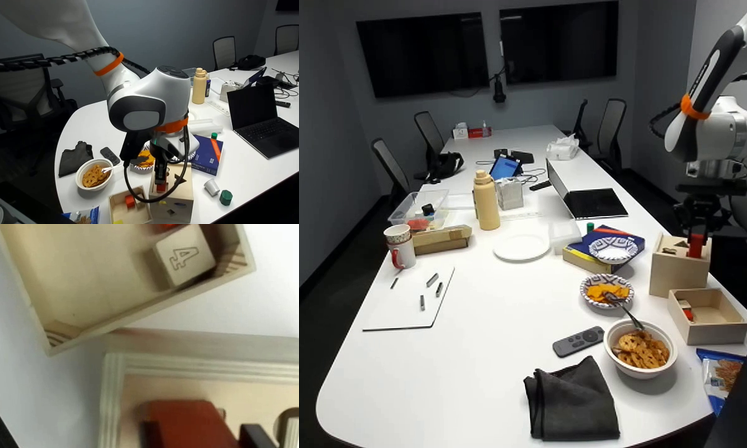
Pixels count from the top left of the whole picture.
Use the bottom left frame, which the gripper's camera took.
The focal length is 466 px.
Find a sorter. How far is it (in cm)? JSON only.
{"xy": [262, 372], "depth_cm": 20.2}
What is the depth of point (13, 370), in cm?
34.1
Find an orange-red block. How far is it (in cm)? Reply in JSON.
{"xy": [202, 431], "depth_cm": 17.3}
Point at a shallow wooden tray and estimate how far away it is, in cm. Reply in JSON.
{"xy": [91, 332], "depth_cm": 27.7}
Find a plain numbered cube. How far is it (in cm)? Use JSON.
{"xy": [184, 255], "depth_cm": 29.3}
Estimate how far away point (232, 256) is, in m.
0.27
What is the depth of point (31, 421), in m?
0.35
